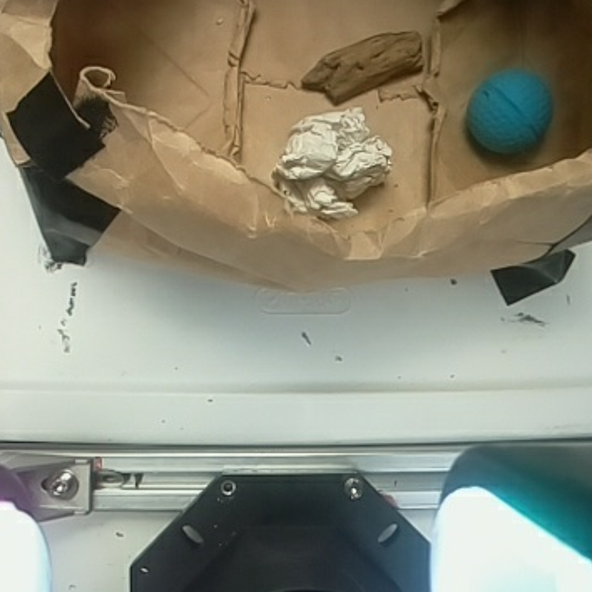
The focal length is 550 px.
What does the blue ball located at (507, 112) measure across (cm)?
3.9 centimetres
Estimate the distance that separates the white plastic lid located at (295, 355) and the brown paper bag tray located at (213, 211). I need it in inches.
5.4 inches
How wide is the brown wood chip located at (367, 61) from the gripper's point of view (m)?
0.024 metres
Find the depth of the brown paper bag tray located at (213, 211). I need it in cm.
16.4 centimetres
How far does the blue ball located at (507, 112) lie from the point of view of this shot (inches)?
10.1 inches
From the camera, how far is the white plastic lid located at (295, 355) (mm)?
283 millimetres
